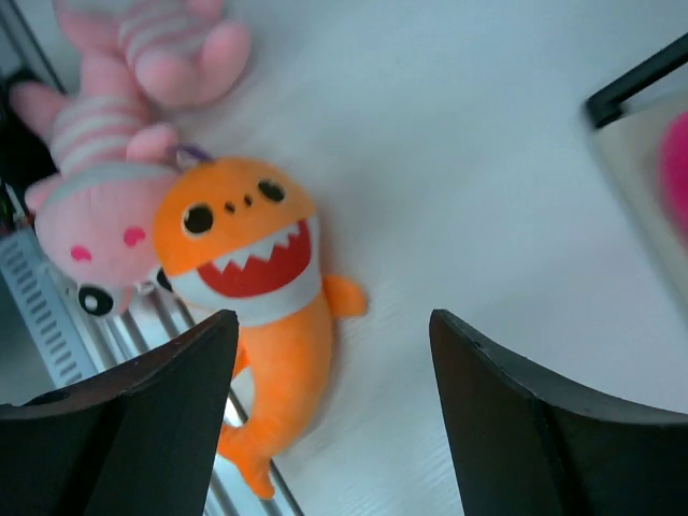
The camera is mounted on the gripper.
To carry the pink doll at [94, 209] over to the orange shark, should the arm head toward the left side of the frame? Answer in JSON.
Answer:
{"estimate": "no"}
If the frame were rotated by two half-turns, where would the pink doll sit relative to the orange shark, right or left? Answer in JSON.
Answer:
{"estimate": "left"}
